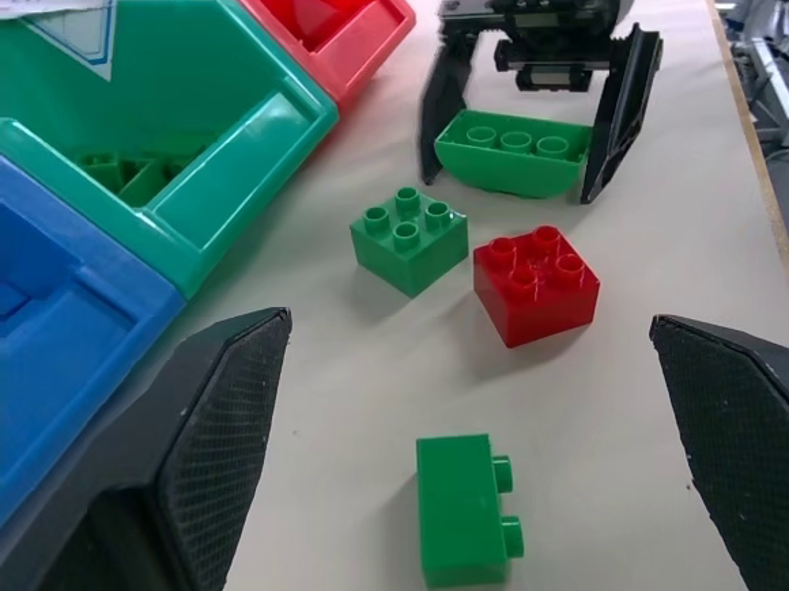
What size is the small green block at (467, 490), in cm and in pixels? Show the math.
Real size ~ 3.5 cm
Edges: (463, 435), (474, 585)
Size in the image = sqrt((474 - 463)**2 + (585 - 435)**2) = 150 px
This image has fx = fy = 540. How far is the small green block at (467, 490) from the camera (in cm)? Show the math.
Depth = focal length * real size / size in the image = 540 * 3.5 / 150 = 12.6 cm
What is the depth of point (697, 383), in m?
0.088
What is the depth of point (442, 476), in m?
0.134
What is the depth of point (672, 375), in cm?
9.7
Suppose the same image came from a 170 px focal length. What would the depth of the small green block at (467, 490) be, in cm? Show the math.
Depth = focal length * real size / size in the image = 170 * 3.5 / 150 = 4.0 cm
